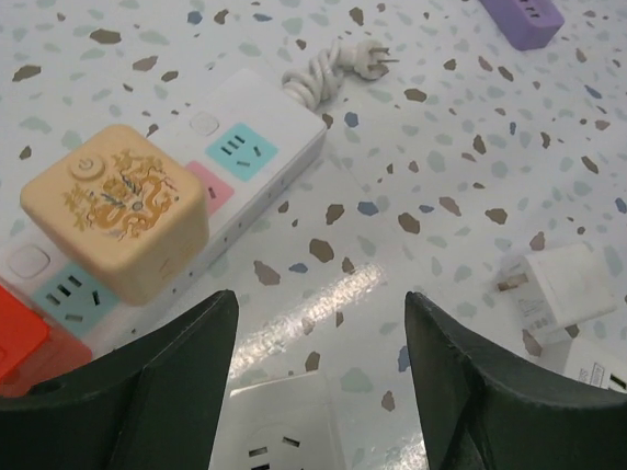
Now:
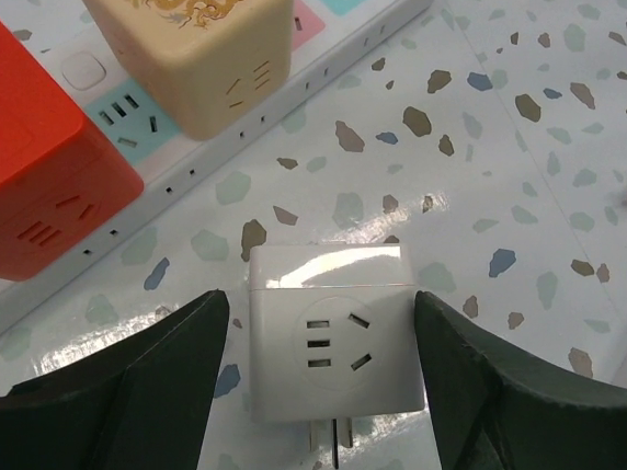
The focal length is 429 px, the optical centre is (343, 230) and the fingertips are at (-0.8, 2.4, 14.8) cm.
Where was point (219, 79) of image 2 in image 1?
[153, 265]
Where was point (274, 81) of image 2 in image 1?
[197, 247]
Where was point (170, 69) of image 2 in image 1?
[114, 273]
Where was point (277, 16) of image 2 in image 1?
[194, 215]
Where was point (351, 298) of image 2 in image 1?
[282, 423]
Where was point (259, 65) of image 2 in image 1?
[183, 245]
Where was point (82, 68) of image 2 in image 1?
[28, 259]
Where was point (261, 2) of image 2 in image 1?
[180, 210]
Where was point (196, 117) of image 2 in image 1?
[135, 292]
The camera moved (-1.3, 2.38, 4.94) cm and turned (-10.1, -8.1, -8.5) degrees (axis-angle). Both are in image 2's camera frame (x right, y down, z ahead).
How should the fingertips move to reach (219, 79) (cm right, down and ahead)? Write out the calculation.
Match in image 1: (153, 265)
Lens distortion: small
With the camera's turn undone = (153, 265) rotated by (10.1, 8.1, 8.5) degrees = (223, 167)
Parallax in y = 167 - 79 = 88 px
Pixels from centre = 167 - 230 = -63 px
Depth = (focal length * move down - pixels from centre * move ahead) / parallax = (429 * 2.38 - (-63) * 4.94) / 88 = (1021.02 - (-311.22)) / 88 = 1332.24 / 88 = 15.1 cm
Right of the camera = (x - centre x) * depth / focal length = (219 - 343) * 15.1 / 429 = -4.4 cm
Down from the camera = (y - centre y) * depth / focal length = (79 - 230) * 15.1 / 429 = -5.3 cm
From the fingertips = (right, down, depth) - fingertips = (-4.4, -5.3, 15.1) - (-0.8, 2.4, 14.8) = (-3.6, -7.7, 0.3) cm
If I closed now, would that point be between the fingertips? no
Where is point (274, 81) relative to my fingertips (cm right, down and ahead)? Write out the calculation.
Match in image 1: (197, 247)
Lens distortion: small
With the camera's turn undone = (197, 247) rotated by (10.1, 8.1, 8.5) degrees = (265, 155)
Parallax in y = 155 - 81 = 74 px
Pixels from centre = 155 - 230 = -75 px
Depth = (focal length * move down - pixels from centre * move ahead) / parallax = (429 * 2.38 - (-75) * 4.94) / 74 = (1021.02 - (-370.5)) / 74 = 1391.52 / 74 = 18.8 cm
Right of the camera = (x - centre x) * depth / focal length = (274 - 343) * 18.8 / 429 = -3.0 cm
Down from the camera = (y - centre y) * depth / focal length = (81 - 230) * 18.8 / 429 = -6.5 cm
From the fingertips = (right, down, depth) - fingertips = (-3.0, -6.5, 18.8) - (-0.8, 2.4, 14.8) = (-2.2, -8.9, 4.0) cm
If I closed now, would that point be between the fingertips? no
